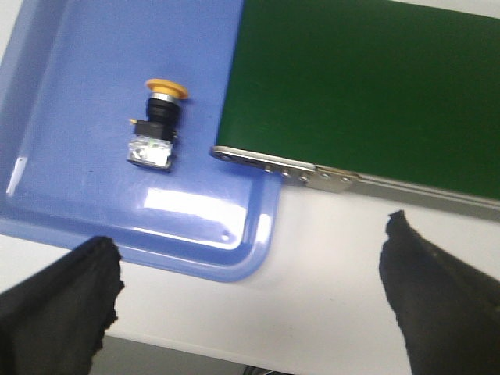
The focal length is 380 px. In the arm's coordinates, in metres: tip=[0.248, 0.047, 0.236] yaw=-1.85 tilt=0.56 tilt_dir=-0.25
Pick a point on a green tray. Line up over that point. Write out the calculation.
Green tray: pixel (376, 91)
Spot straight below the gripper: (246, 261)
Offset right in the image: about 0.098 m
Offset up in the image: about 0.133 m
Image right, in the arm's axes = (cos(yaw), sin(yaw)) = (cos(-1.85), sin(-1.85)) = (-0.276, -0.961)
Image up, in the arm's axes = (-sin(yaw), cos(yaw)) = (0.961, -0.276)
Move = offset right * image right + offset up * image up = 0.098 * (-0.276, -0.961) + 0.133 * (0.961, -0.276) = (0.101, -0.131) m
Goal = tip + move = (0.248, 0.047) + (0.101, -0.131) = (0.349, -0.084) m
Distance to move = sqrt(0.101^2 + (-0.131)^2) = 0.165 m
Lined up to begin with (within 0.02 m)? 0.165 >= 0.02, so no
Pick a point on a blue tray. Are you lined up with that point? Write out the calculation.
Blue tray: pixel (79, 62)
Spot straight below the gripper: (246, 261)
Offset right in the image: about -0.167 m
Offset up in the image: about 0.185 m
Image right, in the arm's axes = (cos(yaw), sin(yaw)) = (cos(-1.85), sin(-1.85)) = (-0.276, -0.961)
Image up, in the arm's axes = (-sin(yaw), cos(yaw)) = (0.961, -0.276)
Move = offset right * image right + offset up * image up = -0.167 * (-0.276, -0.961) + 0.185 * (0.961, -0.276) = (0.224, 0.109) m
Goal = tip + move = (0.248, 0.047) + (0.224, 0.109) = (0.472, 0.156) m
Distance to move = sqrt(0.224^2 + 0.109^2) = 0.249 m
Lined up (within 0.02 m)? 0.249 >= 0.02, so no
